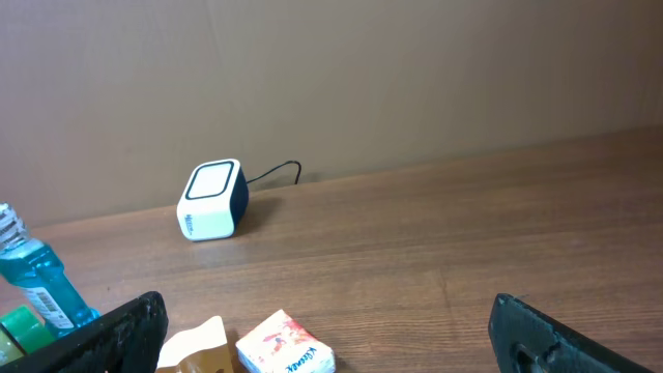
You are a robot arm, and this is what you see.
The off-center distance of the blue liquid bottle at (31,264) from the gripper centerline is 0.274 m to the left.
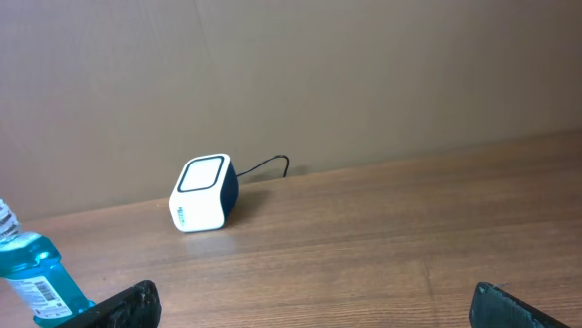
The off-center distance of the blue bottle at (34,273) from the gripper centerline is 0.276 m to the left.
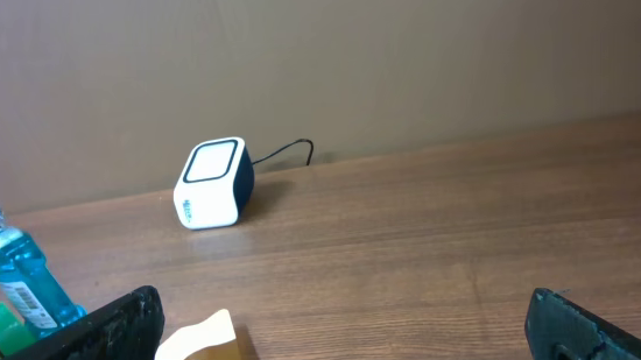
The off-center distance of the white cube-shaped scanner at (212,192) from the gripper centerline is 0.178 m to the left.
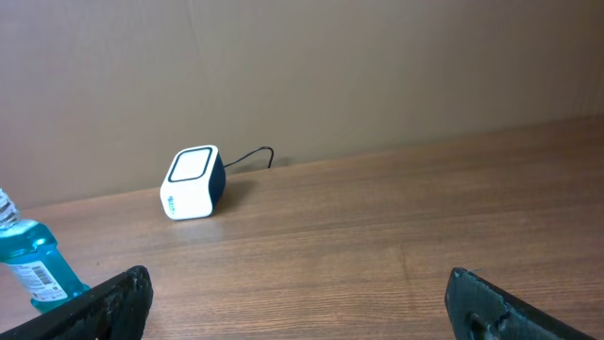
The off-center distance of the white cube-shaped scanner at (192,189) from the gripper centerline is 0.178 m to the left.
